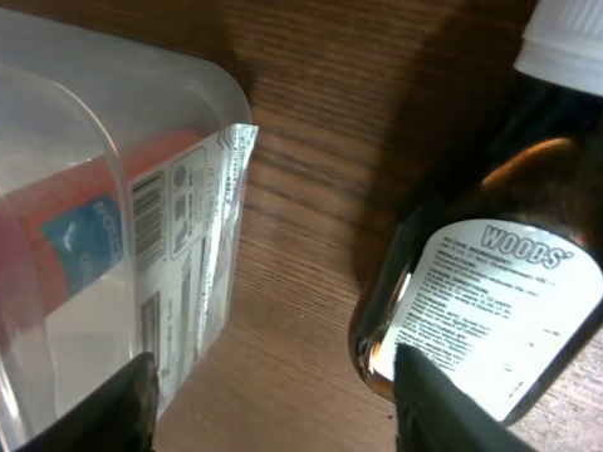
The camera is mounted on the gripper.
sensor-to-point (258, 183) distance (centimetres): 14
point (538, 162) vs point (372, 119) farther: point (372, 119)
point (493, 180) distance to camera (centimetres): 9
